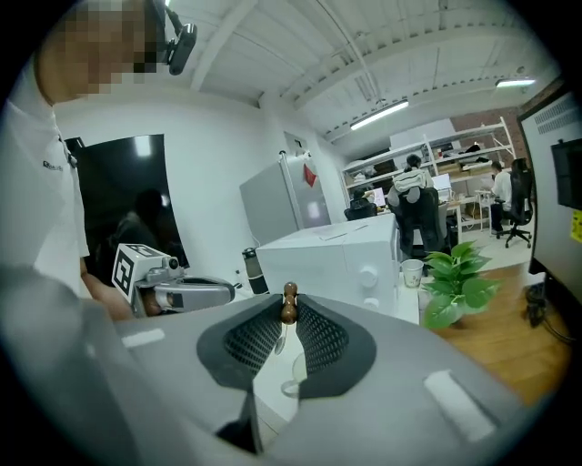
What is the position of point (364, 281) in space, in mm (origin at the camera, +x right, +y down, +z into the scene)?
(147, 105, 251)

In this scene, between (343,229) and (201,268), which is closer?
(343,229)

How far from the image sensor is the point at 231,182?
1.169 m

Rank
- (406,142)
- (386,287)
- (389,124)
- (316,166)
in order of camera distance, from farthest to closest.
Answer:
(406,142), (389,124), (316,166), (386,287)

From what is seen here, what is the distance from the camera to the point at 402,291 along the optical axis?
0.369 meters

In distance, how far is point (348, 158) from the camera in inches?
155.27

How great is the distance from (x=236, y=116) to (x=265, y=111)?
0.503 metres

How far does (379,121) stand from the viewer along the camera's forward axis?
251.2 cm

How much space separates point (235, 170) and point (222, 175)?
0.146 metres

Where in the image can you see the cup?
(294, 372)

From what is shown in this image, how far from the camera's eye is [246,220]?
1235 millimetres

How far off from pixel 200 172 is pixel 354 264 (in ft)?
4.154

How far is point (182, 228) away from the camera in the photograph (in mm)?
846

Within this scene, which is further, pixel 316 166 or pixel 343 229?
pixel 316 166

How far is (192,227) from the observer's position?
2.954 feet

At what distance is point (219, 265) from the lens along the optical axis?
101.3cm

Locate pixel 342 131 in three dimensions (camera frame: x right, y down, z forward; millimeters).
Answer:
(1257, -2445, 2865)

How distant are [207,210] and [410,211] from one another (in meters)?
1.781
